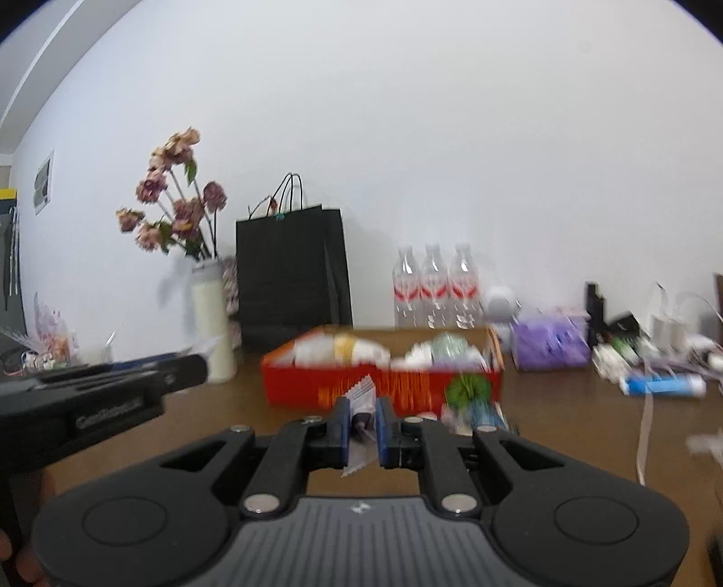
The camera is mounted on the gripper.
[request] Compute the depth of pixel [228, 345] in camera coordinates. In mm, please.
[reply] 605 mm
[request] What's the straight distance from pixel [228, 345] over to pixel [204, 137] (mm)?
[reply] 704 mm
[request] I need to know which is nearer the camera, pixel [357, 492] or pixel [204, 137].
[reply] pixel [357, 492]
[request] How far are pixel [522, 249] and pixel [390, 323] from each other (mm)?
[reply] 355 mm
